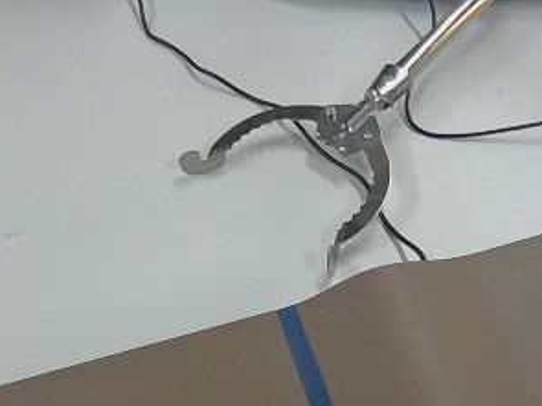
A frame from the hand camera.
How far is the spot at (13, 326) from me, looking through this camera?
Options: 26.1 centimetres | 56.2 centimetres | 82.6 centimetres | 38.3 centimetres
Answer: 56.2 centimetres
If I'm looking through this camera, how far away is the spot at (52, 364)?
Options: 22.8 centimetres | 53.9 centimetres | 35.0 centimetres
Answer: 53.9 centimetres
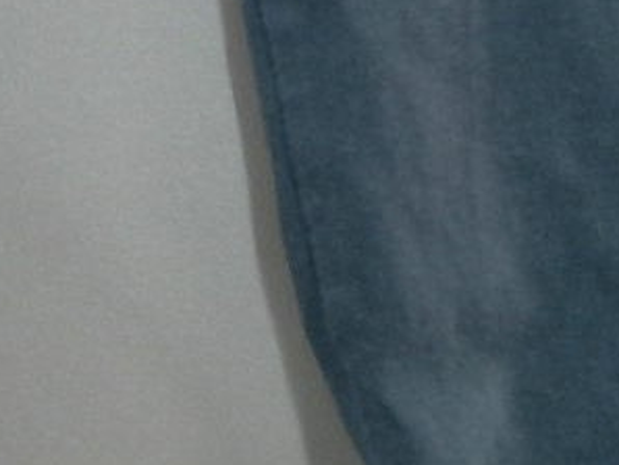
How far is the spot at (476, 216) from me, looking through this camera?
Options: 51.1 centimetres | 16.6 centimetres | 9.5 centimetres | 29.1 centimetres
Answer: 16.6 centimetres
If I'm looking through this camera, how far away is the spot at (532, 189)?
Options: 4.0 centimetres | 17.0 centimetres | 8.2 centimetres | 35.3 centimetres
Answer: 17.0 centimetres
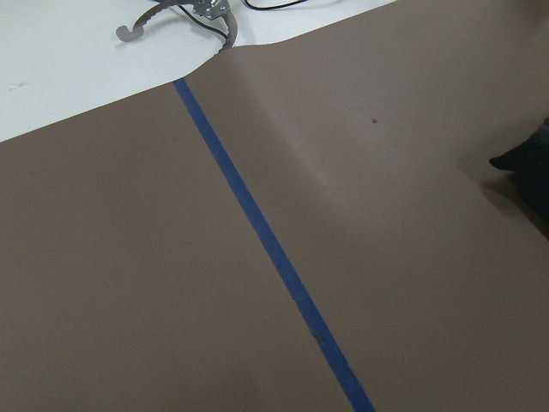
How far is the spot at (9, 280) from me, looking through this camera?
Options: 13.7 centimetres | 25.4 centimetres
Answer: 25.4 centimetres
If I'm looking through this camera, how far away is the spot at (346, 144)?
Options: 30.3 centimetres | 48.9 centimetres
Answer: 30.3 centimetres
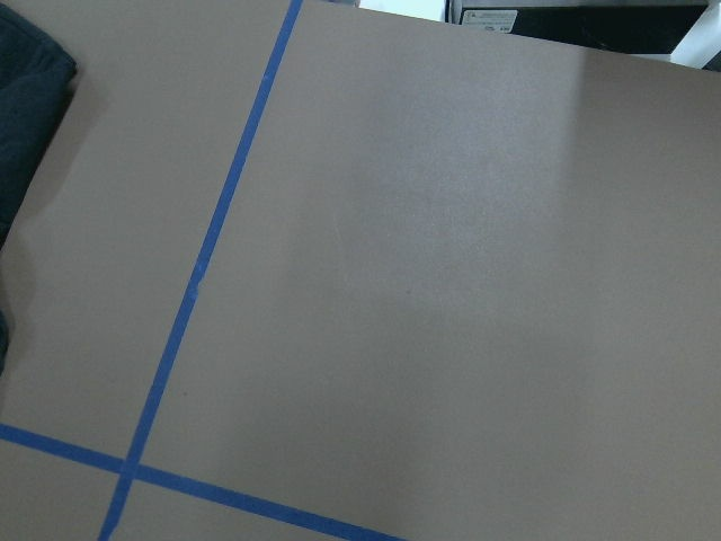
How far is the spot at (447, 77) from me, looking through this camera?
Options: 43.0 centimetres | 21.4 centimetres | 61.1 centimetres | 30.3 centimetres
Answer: 43.0 centimetres
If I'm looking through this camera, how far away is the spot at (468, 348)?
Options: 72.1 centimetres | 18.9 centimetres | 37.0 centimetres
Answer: 37.0 centimetres
